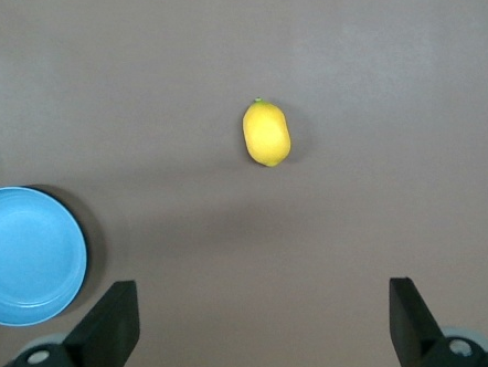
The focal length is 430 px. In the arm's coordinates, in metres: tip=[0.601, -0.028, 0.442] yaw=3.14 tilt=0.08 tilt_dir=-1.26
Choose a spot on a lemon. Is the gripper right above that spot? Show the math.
Lemon: pixel (266, 135)
Where the gripper would land: (291, 159)
Offset right in the picture ≈ -0.029 m
Offset up in the picture ≈ 0.038 m
Picture right, in the arm's axes = (cos(yaw), sin(yaw)) = (cos(3.14), sin(3.14)) = (-1.000, 0.002)
Picture up, in the arm's axes = (-sin(yaw), cos(yaw)) = (-0.002, -1.000)
Move = offset right × picture right + offset up × picture up = -0.029 × (-1.000, 0.002) + 0.038 × (-0.002, -1.000) = (0.029, -0.038) m
Goal = tip + move = (0.601, -0.028) + (0.029, -0.038) = (0.630, -0.066) m
Length of the move = √(0.029² + (-0.038)²) = 0.048 m
Lined up (within 0.02 m)? 0.048 ≥ 0.02, so no
